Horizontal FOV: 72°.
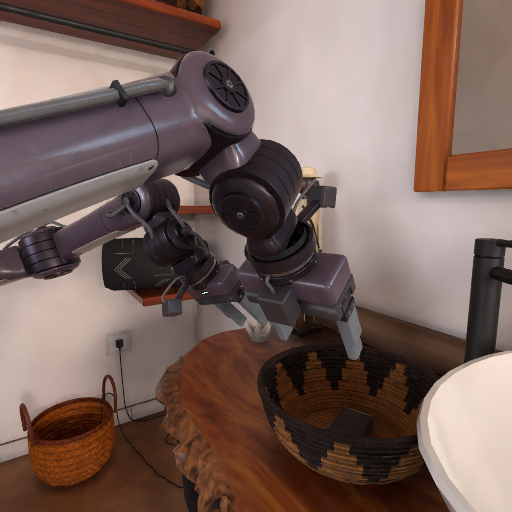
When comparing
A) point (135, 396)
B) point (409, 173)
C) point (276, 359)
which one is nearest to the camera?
point (276, 359)

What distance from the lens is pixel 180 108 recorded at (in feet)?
0.73

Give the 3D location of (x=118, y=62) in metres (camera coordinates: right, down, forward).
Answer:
(-0.667, -0.939, 1.702)

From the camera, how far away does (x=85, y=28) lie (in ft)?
4.51

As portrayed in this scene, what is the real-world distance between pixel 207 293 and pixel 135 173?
0.40 metres

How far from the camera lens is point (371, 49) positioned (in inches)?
36.24

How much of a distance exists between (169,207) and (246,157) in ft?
1.00

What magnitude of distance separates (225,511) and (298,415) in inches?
8.21

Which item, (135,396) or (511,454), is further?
(135,396)

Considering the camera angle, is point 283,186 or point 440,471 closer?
point 283,186

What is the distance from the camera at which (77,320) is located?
1.75 meters

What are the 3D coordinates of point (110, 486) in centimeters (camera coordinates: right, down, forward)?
(-62.1, 98.3, 149.7)

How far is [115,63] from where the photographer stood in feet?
5.56

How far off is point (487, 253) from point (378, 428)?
1.155ft

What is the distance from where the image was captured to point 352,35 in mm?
969

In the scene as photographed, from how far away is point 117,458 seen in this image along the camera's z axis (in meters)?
1.66

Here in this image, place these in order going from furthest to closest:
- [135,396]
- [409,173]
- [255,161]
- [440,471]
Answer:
1. [135,396]
2. [409,173]
3. [440,471]
4. [255,161]

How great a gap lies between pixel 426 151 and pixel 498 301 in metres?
0.36

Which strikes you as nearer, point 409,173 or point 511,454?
point 511,454

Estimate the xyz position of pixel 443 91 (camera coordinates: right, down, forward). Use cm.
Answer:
(39.7, -34.9, 74.4)

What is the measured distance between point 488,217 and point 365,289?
37.2cm

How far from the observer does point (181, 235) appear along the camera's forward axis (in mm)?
542

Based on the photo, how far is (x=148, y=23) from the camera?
1.47 m
